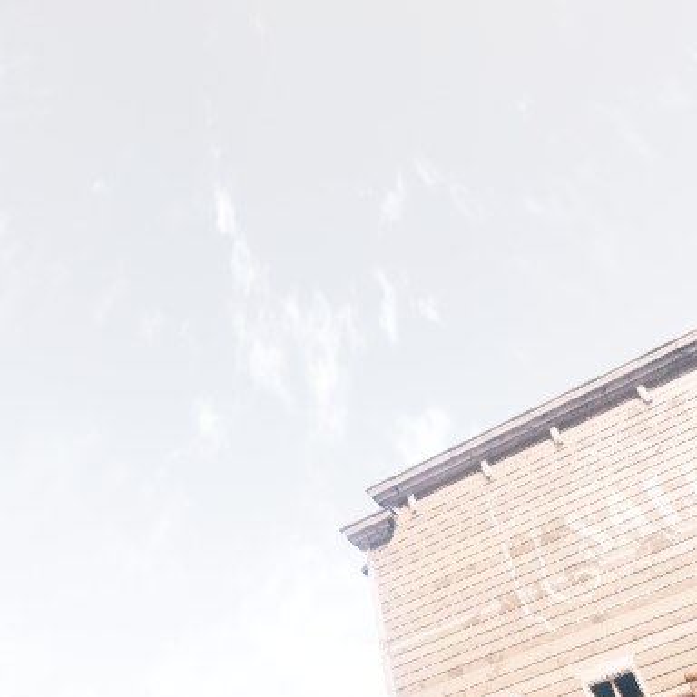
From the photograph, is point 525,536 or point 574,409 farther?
point 574,409

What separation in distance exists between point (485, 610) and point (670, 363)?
6475 millimetres

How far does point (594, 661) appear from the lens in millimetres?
8849

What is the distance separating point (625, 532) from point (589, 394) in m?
3.32

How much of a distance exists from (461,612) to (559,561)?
2.17 metres

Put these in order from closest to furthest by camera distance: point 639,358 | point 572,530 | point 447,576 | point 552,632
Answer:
point 552,632 → point 572,530 → point 447,576 → point 639,358

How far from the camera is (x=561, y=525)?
10848 mm

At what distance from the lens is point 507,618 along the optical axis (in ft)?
33.3

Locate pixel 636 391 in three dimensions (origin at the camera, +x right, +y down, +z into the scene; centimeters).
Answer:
(623, 100, 1207)

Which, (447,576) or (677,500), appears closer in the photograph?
(677,500)

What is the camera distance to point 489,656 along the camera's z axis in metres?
9.84

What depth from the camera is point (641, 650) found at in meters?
8.58

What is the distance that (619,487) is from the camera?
1075 cm

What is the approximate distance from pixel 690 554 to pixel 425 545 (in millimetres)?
5248

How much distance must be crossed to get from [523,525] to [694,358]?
198 inches

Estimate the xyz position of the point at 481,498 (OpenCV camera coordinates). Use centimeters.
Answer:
(298, 339, 1230)

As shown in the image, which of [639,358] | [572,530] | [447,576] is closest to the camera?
[572,530]

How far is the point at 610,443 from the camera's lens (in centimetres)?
1151

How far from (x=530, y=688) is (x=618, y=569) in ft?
8.67

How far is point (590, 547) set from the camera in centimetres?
1024

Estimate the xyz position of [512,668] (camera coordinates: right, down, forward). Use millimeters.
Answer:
(2951, 5777, 9455)

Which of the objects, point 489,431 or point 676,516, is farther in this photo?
point 489,431

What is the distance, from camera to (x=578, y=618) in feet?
31.0
